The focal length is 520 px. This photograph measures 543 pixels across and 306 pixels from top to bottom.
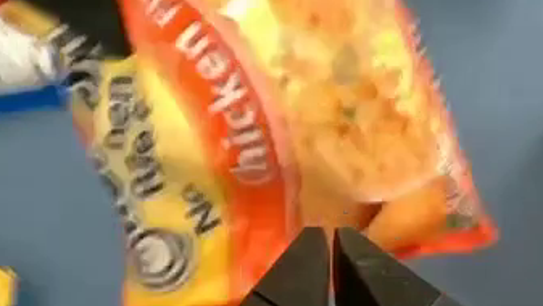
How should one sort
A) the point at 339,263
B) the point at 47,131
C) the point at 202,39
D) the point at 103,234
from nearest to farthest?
the point at 339,263, the point at 202,39, the point at 103,234, the point at 47,131

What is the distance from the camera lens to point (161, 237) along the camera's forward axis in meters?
0.14

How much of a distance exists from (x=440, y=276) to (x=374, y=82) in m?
0.12

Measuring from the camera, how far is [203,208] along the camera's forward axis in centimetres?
14.1

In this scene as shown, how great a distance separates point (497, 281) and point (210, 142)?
14.9cm

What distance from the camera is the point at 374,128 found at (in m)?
0.14

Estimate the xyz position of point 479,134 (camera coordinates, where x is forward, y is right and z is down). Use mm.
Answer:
(256, 103, -9)

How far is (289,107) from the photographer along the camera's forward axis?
132 millimetres

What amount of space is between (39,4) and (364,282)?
4.25 inches

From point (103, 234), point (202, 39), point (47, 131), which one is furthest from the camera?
point (47, 131)

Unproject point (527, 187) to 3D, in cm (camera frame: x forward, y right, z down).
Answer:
(23.7, 11.8, 1.6)

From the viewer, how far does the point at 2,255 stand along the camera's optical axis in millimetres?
253

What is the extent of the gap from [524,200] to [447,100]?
0.07 meters

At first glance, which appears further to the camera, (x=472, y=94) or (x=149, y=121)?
(x=472, y=94)

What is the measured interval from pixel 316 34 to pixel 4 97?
22.5 cm

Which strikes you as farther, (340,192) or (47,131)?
(47,131)

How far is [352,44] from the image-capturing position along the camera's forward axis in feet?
0.45

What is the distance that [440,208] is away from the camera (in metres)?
0.14

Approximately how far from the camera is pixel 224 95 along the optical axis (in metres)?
0.13

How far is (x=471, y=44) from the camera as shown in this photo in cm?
28.7

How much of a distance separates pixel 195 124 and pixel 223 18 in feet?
0.09

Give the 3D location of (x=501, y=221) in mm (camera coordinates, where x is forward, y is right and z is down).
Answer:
(230, 103, 30)

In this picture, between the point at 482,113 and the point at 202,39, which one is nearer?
the point at 202,39
